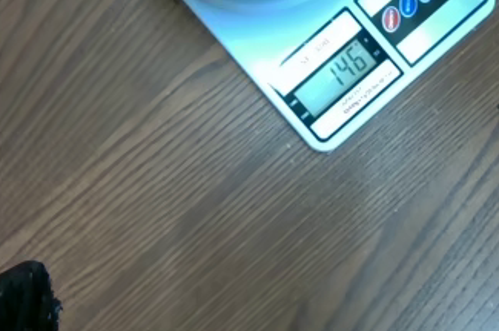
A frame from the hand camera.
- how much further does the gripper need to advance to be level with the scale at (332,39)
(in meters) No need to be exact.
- 0.23 meters
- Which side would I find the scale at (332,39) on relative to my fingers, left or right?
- Right
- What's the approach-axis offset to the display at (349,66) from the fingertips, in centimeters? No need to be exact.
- 23 centimeters
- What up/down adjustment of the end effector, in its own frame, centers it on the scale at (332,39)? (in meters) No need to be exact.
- Down: 0.02 meters
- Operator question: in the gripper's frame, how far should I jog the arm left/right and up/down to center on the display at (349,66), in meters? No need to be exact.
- Right: 0.03 meters, down: 0.04 meters
